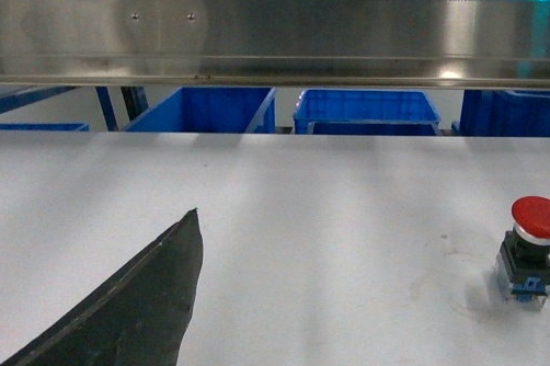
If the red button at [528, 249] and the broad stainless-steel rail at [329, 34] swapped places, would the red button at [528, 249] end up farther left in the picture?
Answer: yes
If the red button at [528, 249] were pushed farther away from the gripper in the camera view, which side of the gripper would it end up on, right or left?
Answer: right
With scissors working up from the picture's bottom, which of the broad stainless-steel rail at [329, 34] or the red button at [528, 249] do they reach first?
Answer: the red button
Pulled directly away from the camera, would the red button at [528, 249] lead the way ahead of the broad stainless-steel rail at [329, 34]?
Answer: no
